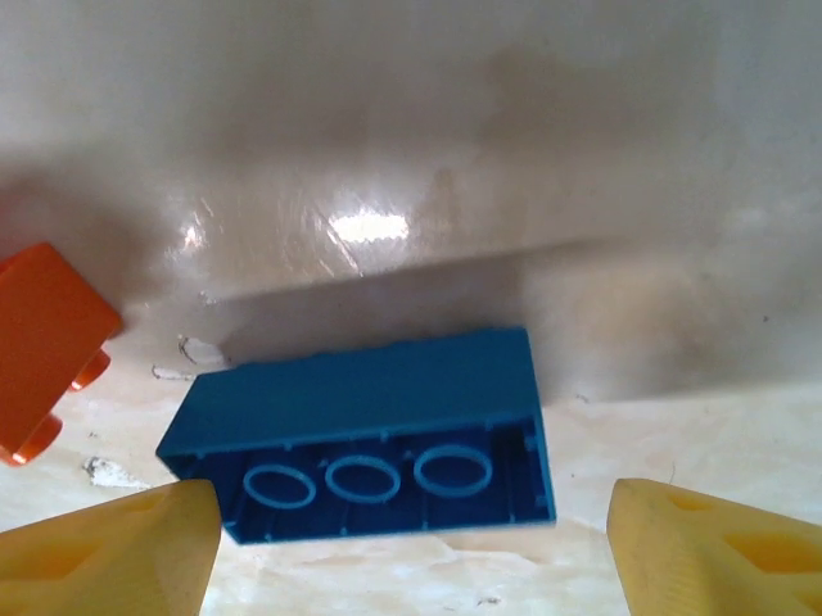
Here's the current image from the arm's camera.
How much should the claw move across and up or down to aim at the upside-down blue brick in centimetres?
Relative to where the gripper currently aims, the upside-down blue brick lies 0.7cm left and 1.6cm up.

Quick one: depth of the upside-down blue brick in centimetres?
The photo places the upside-down blue brick at a depth of 8.6cm.

